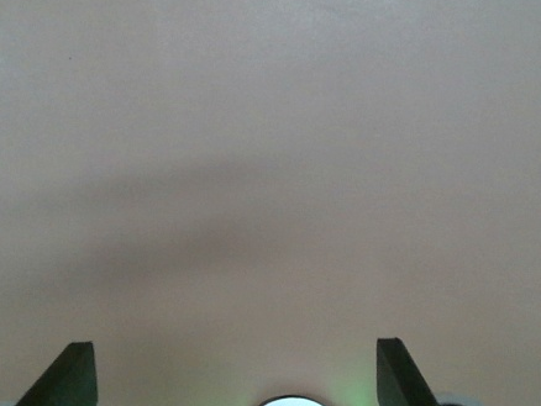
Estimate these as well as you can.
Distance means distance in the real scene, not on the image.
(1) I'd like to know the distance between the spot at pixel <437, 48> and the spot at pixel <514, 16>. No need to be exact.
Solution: About 4 in.
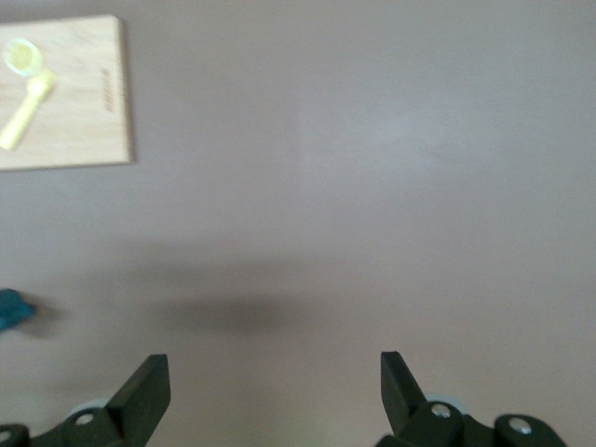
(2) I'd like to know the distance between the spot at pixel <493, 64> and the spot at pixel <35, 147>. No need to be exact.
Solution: About 30 in.
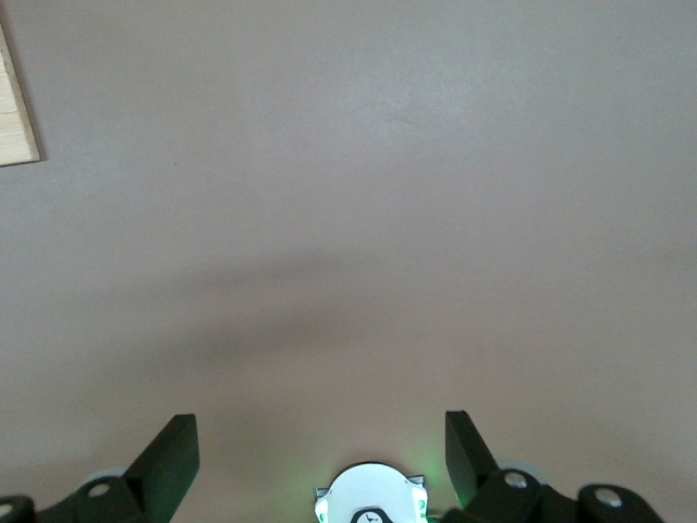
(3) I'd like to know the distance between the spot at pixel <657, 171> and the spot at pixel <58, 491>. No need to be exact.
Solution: About 43 in.
